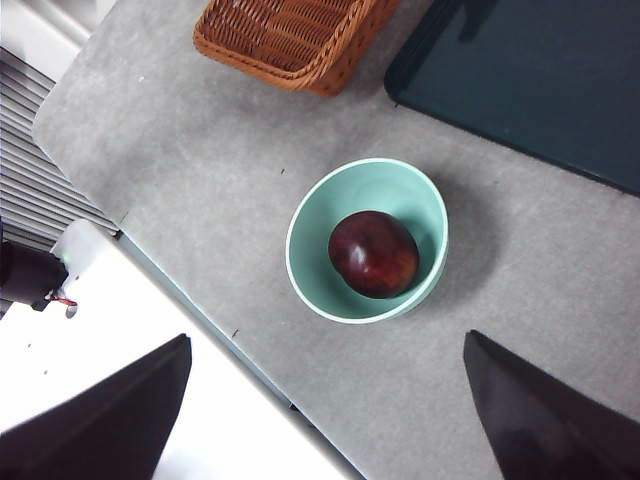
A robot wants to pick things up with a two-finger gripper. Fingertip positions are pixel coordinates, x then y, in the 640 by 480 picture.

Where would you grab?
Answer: [[379, 215], [403, 154]]

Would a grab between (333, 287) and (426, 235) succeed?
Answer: Yes

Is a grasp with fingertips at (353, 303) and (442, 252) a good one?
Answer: No

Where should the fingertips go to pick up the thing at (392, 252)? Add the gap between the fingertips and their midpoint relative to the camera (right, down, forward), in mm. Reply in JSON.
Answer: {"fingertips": [[341, 298], [414, 213]], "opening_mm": 81, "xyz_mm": [36, 13, 327]}

